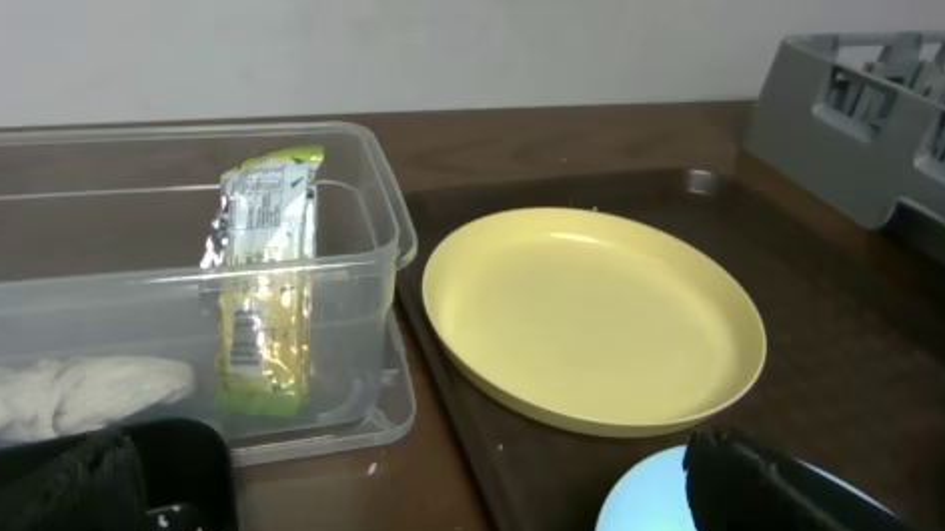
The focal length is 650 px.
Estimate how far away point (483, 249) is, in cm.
40.9
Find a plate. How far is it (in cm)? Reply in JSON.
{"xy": [599, 327], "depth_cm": 36.5}
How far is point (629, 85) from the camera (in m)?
0.660
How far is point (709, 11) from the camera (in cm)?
63.6
